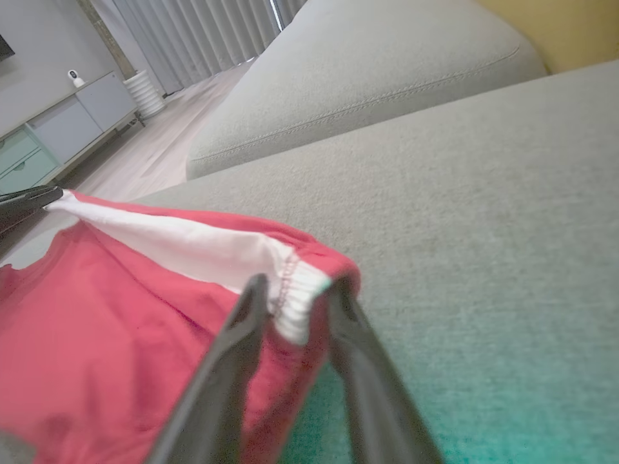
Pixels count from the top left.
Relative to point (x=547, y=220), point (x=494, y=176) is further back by 3.0 centimetres.
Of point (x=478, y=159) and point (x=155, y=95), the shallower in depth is point (x=478, y=159).
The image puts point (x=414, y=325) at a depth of 11.2 centimetres.
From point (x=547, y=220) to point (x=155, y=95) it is 363.5 centimetres.
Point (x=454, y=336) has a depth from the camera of 10.5 centimetres.
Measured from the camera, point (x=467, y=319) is 10.7 centimetres away.
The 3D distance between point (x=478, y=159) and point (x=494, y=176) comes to 2.0 centimetres.
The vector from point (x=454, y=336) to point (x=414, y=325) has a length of 1.3 centimetres.
